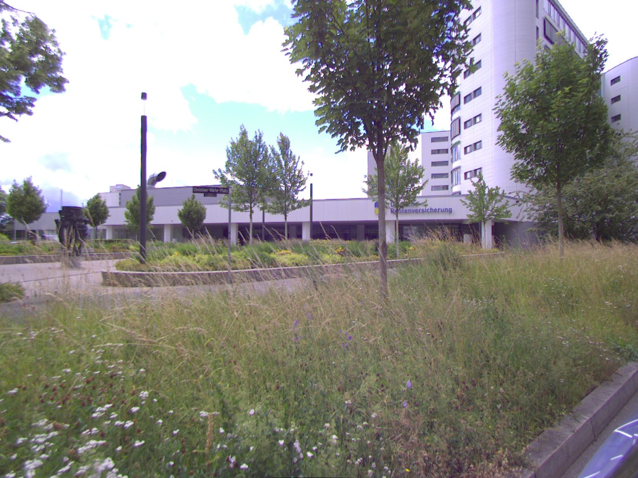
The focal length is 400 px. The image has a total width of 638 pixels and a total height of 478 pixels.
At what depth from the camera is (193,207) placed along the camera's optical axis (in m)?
41.3

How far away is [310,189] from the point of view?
30.6 m

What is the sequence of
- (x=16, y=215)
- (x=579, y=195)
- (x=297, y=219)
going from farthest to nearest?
(x=297, y=219) → (x=16, y=215) → (x=579, y=195)

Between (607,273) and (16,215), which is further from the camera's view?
(16,215)

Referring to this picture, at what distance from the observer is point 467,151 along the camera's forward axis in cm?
5265

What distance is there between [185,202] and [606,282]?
40.0 metres

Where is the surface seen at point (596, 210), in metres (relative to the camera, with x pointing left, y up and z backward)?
(-12.31, 1.21, -17.88)

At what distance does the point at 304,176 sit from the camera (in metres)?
23.0

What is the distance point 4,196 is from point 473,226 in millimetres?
42405

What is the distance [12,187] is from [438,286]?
114 ft

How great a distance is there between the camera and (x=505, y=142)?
12.5 meters

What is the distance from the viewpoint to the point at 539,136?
37.0 ft

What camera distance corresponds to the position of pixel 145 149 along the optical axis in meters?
13.4

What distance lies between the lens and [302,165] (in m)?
23.3

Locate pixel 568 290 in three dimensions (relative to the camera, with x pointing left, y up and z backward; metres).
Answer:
(-4.15, -0.84, -6.72)

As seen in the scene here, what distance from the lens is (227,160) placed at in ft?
70.0

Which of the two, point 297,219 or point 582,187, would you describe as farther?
point 297,219

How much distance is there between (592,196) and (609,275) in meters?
12.9

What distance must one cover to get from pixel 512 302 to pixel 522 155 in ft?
24.5

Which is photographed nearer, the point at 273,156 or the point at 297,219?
the point at 273,156

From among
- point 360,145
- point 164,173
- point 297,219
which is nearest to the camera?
point 360,145

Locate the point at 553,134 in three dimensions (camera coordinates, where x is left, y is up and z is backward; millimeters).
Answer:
(-6392, 2746, -10932)

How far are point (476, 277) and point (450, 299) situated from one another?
2.48 feet
